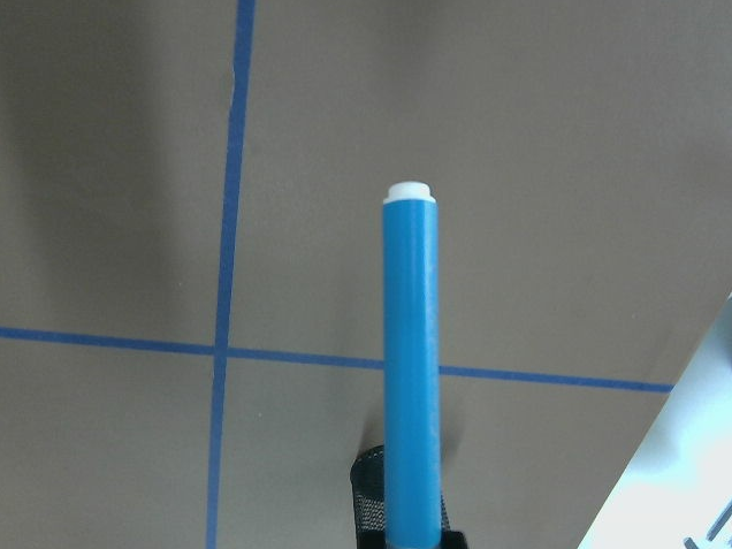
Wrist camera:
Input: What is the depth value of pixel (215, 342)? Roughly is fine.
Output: 42 centimetres.
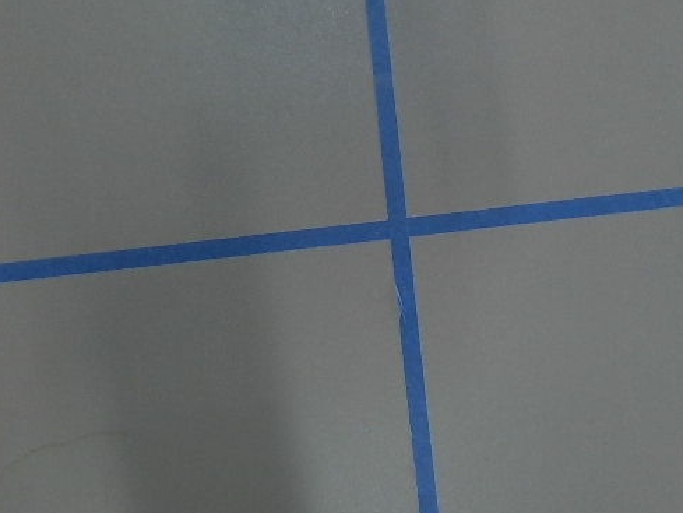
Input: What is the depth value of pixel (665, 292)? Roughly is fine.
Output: 34 centimetres.
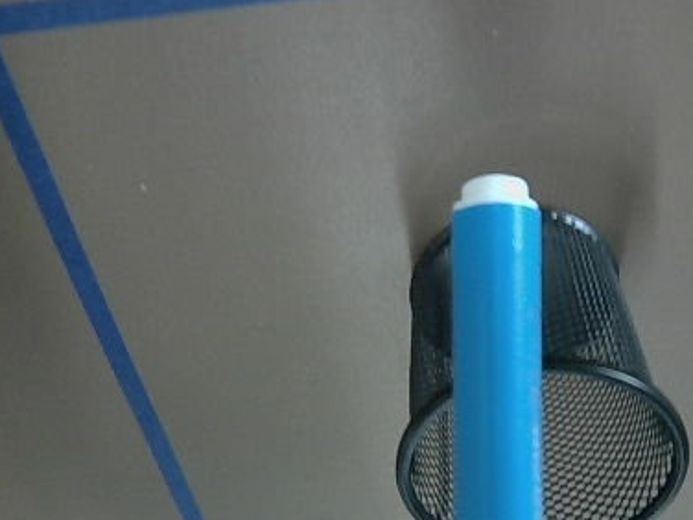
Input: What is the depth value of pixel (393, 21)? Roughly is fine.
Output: 28 centimetres.
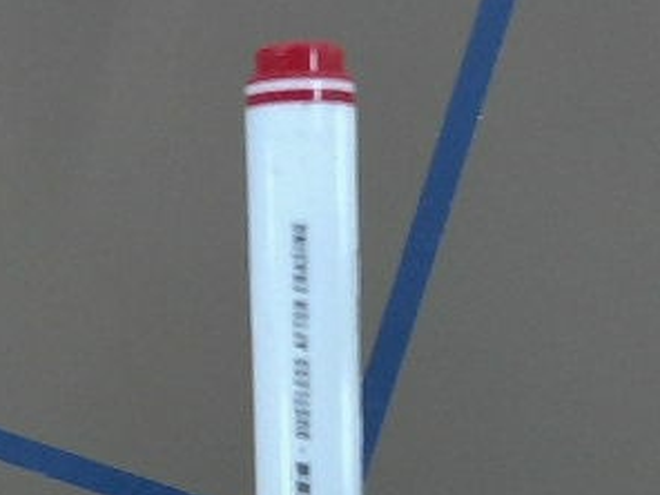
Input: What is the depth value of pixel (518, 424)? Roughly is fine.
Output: 33 centimetres.
